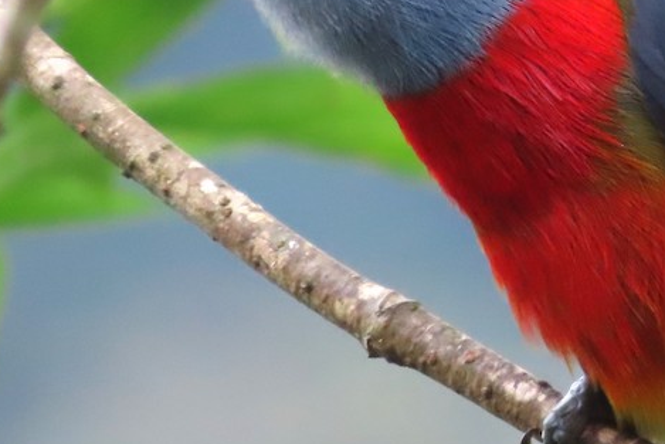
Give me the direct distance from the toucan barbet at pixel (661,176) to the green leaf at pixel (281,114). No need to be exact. 6 cm
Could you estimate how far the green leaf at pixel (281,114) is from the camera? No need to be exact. 47 cm
